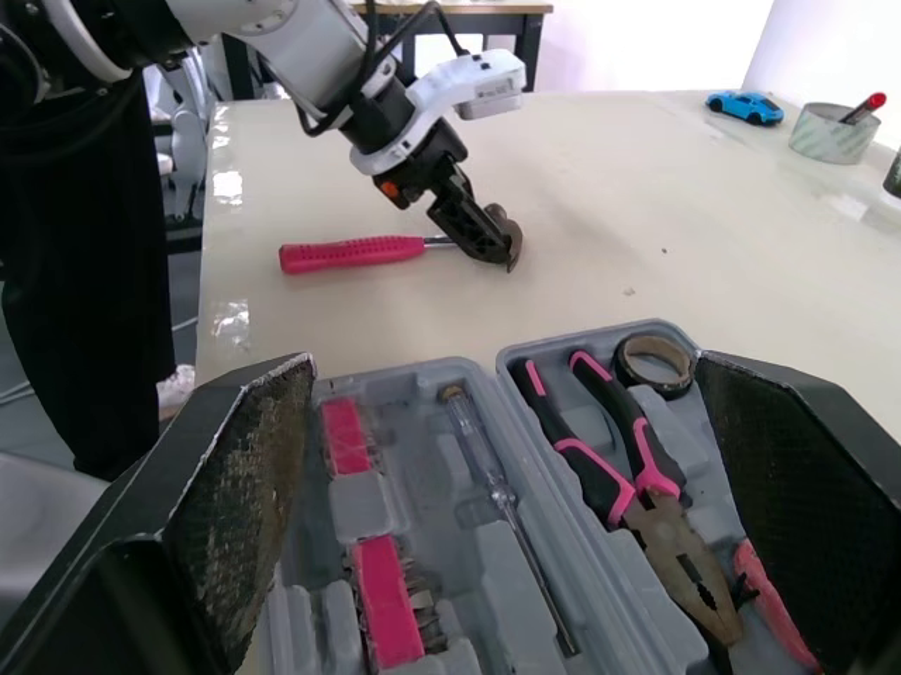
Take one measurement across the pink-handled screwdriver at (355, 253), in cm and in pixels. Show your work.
Physical size ~ 12.4 cm
Opposite edges: (281, 260), (452, 244)
Size in the image = sqrt((452 - 281)**2 + (260 - 244)**2) = 172 px
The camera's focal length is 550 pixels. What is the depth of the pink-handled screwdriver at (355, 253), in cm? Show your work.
Distance from the camera = focal length * physical size / size in the image = 550 * 12.4 / 172 = 39.7 cm
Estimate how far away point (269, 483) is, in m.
0.077
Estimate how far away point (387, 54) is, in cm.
30.7
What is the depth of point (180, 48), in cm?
28.0
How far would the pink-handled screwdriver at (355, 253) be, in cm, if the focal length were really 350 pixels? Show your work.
Distance from the camera = focal length * physical size / size in the image = 350 * 12.4 / 172 = 25.2 cm
